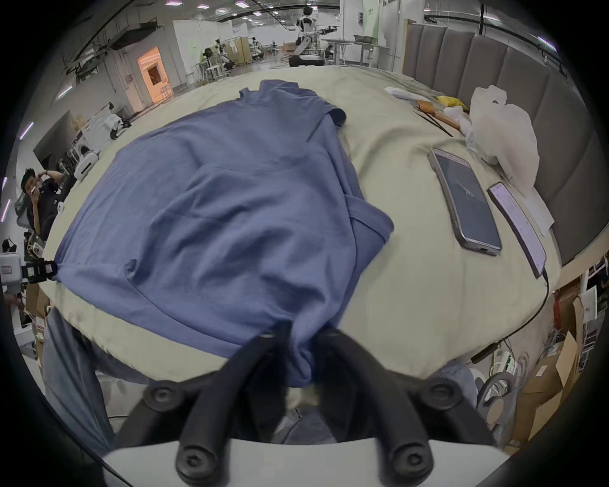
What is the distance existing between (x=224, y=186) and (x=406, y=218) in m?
0.176

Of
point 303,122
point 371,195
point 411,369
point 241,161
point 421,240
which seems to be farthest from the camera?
point 303,122

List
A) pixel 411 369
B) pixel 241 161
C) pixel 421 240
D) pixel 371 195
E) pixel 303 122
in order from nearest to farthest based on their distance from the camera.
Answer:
pixel 411 369, pixel 421 240, pixel 371 195, pixel 241 161, pixel 303 122

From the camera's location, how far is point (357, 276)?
4.99 inches

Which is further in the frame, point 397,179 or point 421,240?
point 397,179

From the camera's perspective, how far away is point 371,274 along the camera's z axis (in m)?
0.130

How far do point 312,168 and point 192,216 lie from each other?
4.88 inches

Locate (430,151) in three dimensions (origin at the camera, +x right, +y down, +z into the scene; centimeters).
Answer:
(18.4, -13.5, 19.9)

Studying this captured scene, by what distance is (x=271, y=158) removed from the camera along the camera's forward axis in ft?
0.617

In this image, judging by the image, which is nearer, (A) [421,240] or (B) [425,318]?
(B) [425,318]

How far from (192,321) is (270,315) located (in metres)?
0.068

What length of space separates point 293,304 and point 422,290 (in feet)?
0.331

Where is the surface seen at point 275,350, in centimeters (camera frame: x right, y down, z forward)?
(-1.4, 5.0, 7.4)

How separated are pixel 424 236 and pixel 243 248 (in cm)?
15.6

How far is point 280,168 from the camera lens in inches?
6.79

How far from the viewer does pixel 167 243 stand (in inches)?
5.60

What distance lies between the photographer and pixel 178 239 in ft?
0.468

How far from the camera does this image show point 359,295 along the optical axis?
0.408 ft

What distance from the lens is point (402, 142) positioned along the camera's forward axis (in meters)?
0.210

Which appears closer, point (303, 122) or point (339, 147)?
point (339, 147)

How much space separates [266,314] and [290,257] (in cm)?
4.3

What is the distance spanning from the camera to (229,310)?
0.119m

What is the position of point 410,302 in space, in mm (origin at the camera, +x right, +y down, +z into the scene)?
(80, 45, 118)
